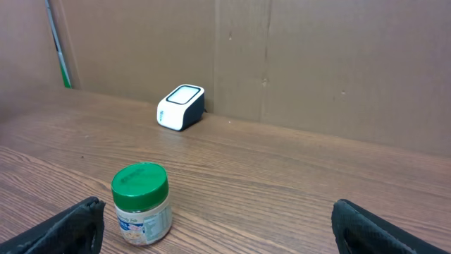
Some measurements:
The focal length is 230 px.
Which direction, left or right, aligns the end effector with the green-lidded jar at pixel (139, 186)? I'd say left.
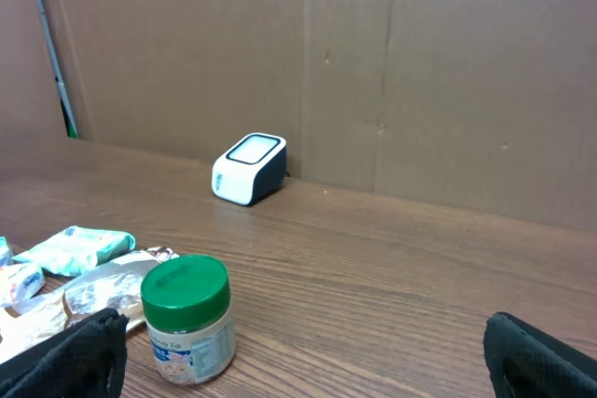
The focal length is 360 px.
Which direction, left or right, aligns the end effector with the green-lidded jar at pixel (186, 292)? I'd say left.
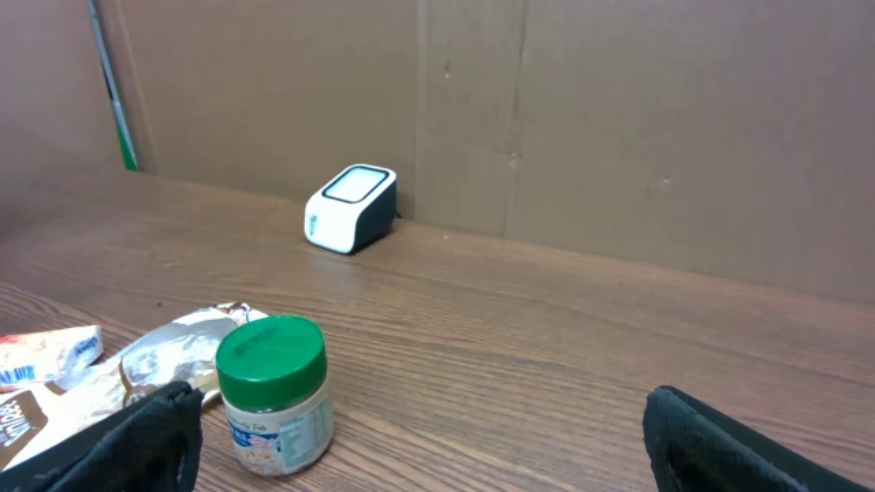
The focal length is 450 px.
Which direction, left or right, aligns the end effector with the green-lidded jar at pixel (271, 361)? I'd say left.
